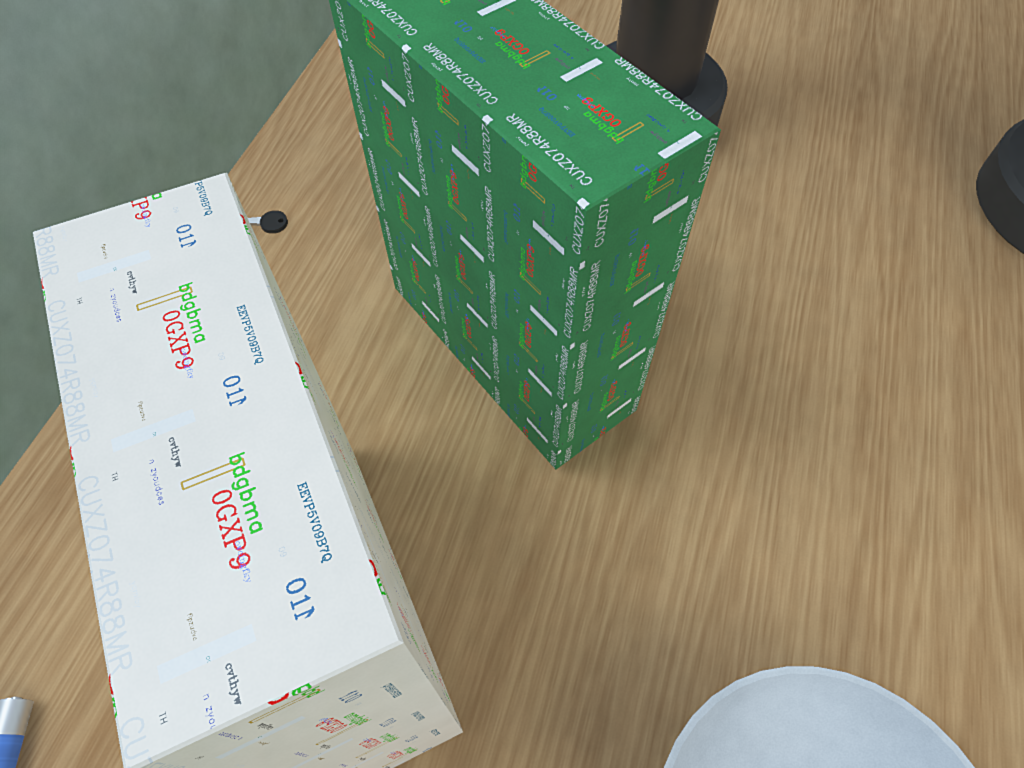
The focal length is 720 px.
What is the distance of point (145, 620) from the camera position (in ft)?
0.52

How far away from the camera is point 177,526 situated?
0.555ft

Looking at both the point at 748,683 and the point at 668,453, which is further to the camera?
the point at 668,453

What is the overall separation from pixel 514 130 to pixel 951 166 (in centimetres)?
42.9

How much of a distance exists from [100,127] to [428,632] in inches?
27.01

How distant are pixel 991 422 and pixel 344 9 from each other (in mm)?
407

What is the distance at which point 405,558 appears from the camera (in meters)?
0.38

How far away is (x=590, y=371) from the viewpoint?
32.9 centimetres

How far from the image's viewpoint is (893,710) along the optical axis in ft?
1.01

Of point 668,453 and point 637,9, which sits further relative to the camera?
point 637,9

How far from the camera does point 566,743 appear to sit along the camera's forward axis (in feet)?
1.09

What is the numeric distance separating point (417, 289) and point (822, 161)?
31.9 centimetres

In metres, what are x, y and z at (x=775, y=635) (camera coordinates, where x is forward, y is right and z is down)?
(0.356, 0.131, 0.125)

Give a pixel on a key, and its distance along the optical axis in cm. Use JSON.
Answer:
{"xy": [270, 221], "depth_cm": 49.4}

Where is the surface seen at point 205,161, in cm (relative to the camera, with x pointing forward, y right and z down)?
(93.6, -40.0, -29.0)

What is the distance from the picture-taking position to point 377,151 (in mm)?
354

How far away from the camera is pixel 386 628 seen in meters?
0.16

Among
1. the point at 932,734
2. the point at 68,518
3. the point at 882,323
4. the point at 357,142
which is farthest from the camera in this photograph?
the point at 357,142
